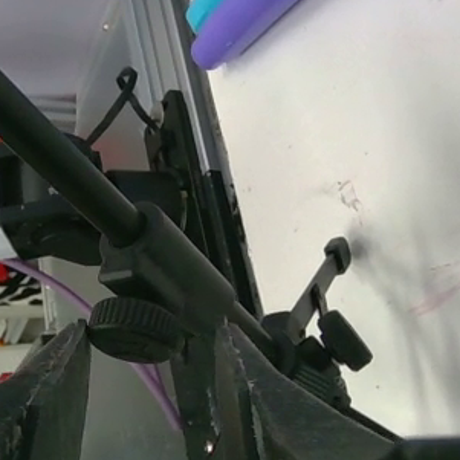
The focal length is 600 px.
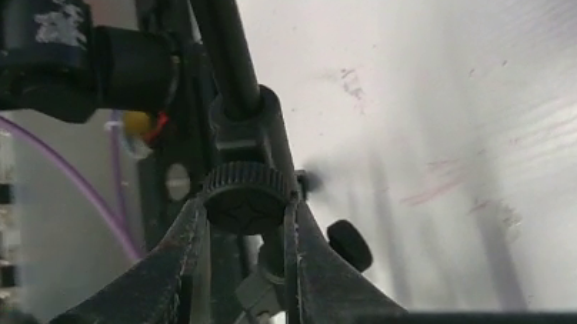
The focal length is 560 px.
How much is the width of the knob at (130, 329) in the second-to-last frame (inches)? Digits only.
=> 0.9
